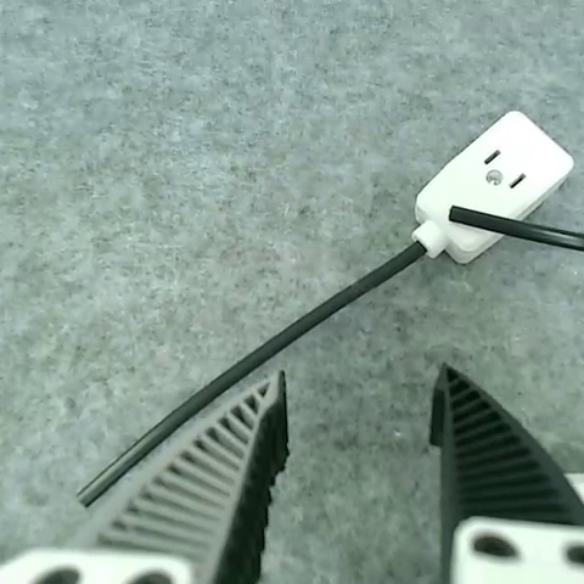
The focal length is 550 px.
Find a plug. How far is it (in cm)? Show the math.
Position in the image: (512, 167)
Edge pixels: (423, 244), (549, 136)
Size in pixels = √((549 − 423)² + (244 − 136)²) = 166 px
Real size ≈ 5.6 cm
Depth = focal length × real size ÷ size in pixels = 550 × 5.6 ÷ 166 = 18.6 cm
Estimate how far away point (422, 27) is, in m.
0.235
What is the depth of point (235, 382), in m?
0.176
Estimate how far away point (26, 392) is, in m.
0.170
